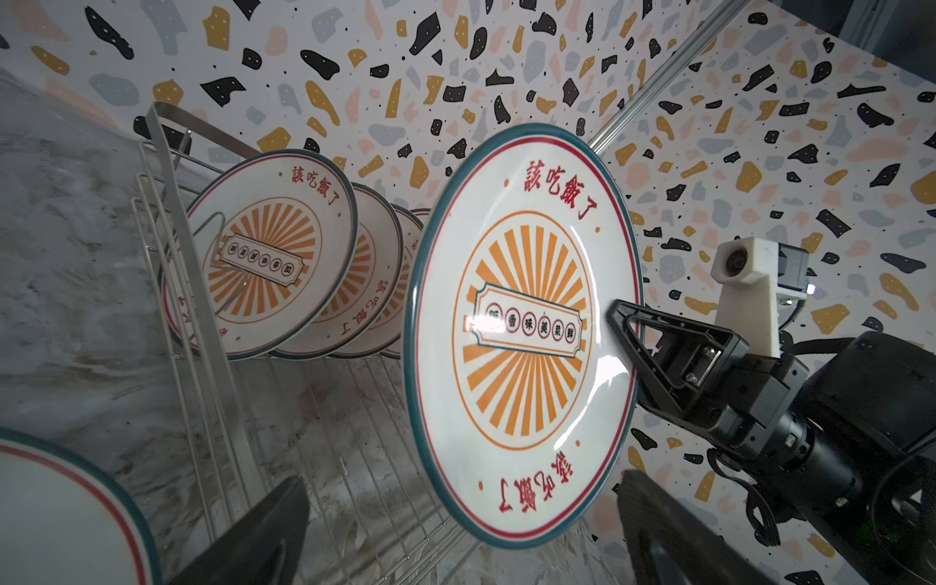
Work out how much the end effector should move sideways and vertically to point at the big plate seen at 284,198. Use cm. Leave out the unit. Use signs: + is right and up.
[-16, +4]
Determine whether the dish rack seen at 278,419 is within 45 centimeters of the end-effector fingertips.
Yes.
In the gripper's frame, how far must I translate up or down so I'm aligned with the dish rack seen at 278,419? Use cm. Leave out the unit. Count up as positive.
-13
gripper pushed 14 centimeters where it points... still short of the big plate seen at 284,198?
Yes.
